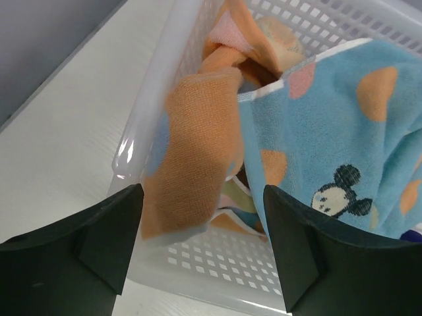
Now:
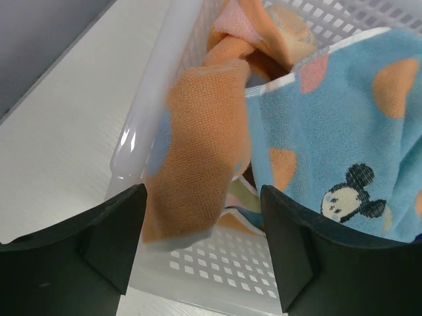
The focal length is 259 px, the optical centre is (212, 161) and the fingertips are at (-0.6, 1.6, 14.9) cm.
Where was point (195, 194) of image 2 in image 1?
[192, 191]
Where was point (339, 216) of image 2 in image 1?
[329, 214]
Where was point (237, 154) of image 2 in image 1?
[230, 154]
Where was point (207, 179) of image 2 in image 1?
[203, 176]
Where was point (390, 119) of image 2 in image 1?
[373, 122]
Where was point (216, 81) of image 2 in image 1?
[211, 87]
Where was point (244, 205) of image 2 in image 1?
[239, 206]
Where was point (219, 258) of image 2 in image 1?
[215, 255]
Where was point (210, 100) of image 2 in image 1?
[205, 104]
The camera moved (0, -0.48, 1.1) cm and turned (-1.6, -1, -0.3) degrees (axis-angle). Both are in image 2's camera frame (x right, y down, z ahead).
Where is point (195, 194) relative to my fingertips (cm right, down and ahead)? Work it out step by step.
In image 1: (192, 191)
Lens distortion: small, but the shift is too small to rely on once the turn is undone
Depth ≈ 13.7 cm
Right of the camera = (x - centre x) × depth / focal length = (195 - 212) × 13.7 / 259 = -0.9 cm
Down from the camera = (y - centre y) × depth / focal length = (194 - 161) × 13.7 / 259 = 1.7 cm
Offset = (right, down, depth) - fingertips = (-0.9, 1.7, 13.7) - (-0.6, 1.6, 14.9) = (-0.3, 0.1, -1.2) cm
Between the fingers? yes
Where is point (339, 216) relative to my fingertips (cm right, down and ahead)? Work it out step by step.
In image 1: (329, 214)
Lens distortion: small
Without the rotation = (329, 214) rotated by (1.6, 1, 0.3) degrees = (334, 208)
Shift in y = 208 - 216 = -8 px, too small to triangulate
Depth ≈ 22.2 cm
Right of the camera = (x - centre x) × depth / focal length = (339 - 212) × 22.2 / 259 = 10.9 cm
Down from the camera = (y - centre y) × depth / focal length = (216 - 161) × 22.2 / 259 = 4.7 cm
Offset = (right, down, depth) - fingertips = (10.9, 4.7, 22.2) - (-0.6, 1.6, 14.9) = (11.5, 3.1, 7.3) cm
Between the fingers? no
